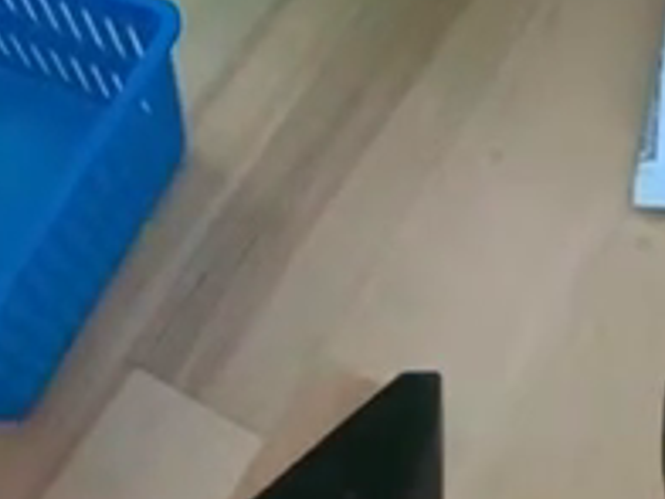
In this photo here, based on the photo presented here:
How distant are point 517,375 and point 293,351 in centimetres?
5.8

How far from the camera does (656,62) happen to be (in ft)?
0.972

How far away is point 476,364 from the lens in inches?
10.76

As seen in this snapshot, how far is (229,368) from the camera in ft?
0.940

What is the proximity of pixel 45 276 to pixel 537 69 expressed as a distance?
0.141 meters

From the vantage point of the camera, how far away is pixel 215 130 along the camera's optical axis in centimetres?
31.6

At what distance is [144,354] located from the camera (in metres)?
0.293

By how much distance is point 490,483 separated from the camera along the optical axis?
0.261 meters

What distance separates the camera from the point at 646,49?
0.298m

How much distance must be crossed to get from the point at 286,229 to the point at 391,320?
4.0 cm

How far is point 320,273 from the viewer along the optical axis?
0.958ft

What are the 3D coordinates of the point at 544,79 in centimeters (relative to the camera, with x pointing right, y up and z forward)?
(5.9, 4.7, 30.1)

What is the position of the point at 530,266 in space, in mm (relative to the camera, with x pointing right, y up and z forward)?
(52, -4, 281)

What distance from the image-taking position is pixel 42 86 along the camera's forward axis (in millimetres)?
331

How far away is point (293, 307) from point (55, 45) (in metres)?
0.097

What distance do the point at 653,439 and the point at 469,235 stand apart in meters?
0.071

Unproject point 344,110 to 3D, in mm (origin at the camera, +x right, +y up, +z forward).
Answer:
(4, 39, 310)

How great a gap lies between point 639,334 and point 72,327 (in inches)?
5.69
